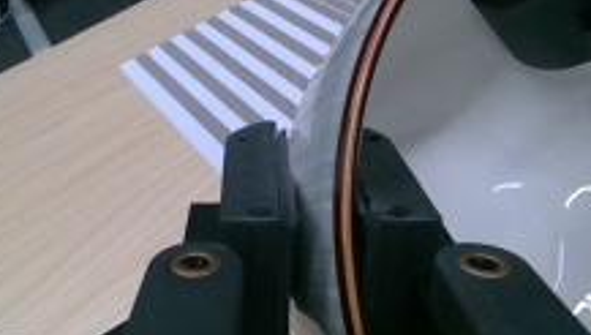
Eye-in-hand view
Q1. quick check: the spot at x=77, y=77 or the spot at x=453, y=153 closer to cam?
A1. spot at x=453, y=153

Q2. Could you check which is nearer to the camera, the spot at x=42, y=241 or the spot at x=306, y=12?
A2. spot at x=42, y=241

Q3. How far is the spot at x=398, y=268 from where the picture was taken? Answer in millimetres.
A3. 77

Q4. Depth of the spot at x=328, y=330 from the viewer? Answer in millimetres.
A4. 75

